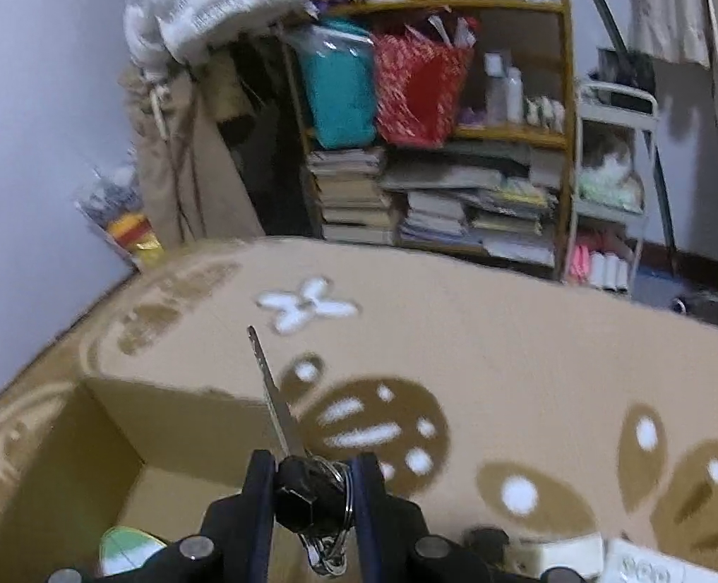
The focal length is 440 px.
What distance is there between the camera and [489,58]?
905mm

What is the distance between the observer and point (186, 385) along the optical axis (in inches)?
14.65

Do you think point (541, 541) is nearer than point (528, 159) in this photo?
Yes

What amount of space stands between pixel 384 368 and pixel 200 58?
3.096ft

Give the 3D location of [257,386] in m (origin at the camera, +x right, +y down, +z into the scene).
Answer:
(-0.087, 0.081, 0.360)

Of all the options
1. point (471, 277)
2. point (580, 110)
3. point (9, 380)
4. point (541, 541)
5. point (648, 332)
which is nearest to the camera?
point (541, 541)

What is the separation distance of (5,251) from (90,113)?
19.16 inches

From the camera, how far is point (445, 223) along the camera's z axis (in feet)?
3.756

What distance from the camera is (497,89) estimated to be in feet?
3.156

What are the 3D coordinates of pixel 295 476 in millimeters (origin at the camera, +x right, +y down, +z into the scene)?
(-16, 48, 106)

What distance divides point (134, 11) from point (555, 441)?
1.115 m

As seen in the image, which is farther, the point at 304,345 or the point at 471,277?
the point at 471,277

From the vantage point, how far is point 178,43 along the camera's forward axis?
717 mm

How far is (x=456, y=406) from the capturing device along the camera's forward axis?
0.327m

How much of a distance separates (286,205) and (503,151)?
649 millimetres

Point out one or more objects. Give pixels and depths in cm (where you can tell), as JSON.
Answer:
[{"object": "white rack", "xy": [613, 187], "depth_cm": 88.8}, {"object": "bookshelf", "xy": [455, 123], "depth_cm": 97.3}, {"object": "white wall-switch remote", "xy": [663, 582]}, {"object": "white adapter", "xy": [554, 552], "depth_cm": 18.7}, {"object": "cardboard box", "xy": [171, 411], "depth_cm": 23.2}]

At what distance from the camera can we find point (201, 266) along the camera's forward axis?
58.6 cm

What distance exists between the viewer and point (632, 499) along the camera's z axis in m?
0.239
